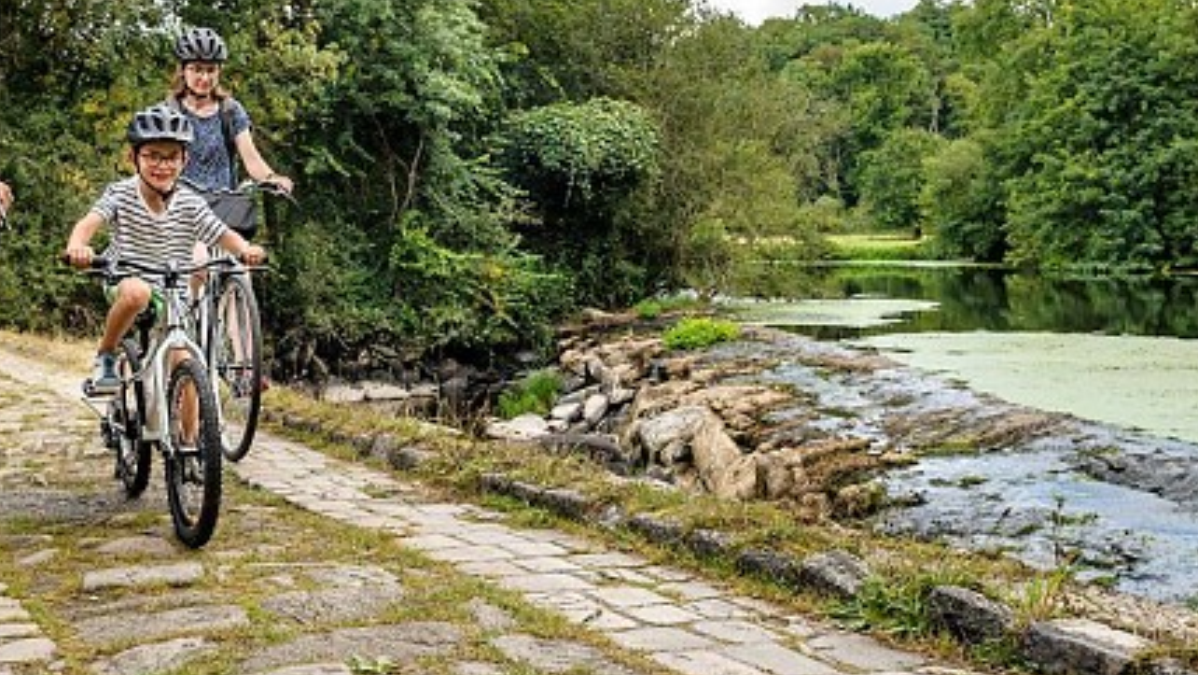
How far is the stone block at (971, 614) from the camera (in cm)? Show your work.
Opposite edges: (927, 598), (1014, 630)
True span ≈ 27.8 cm
Apparent span = sqrt((1014 - 927)^2 + (630 - 598)^2) = 93 px
Focal length ≈ 1460 px
Distance from the camera = focal length * true span / apparent span = 1460 * 27.8 / 93 = 436.4 cm
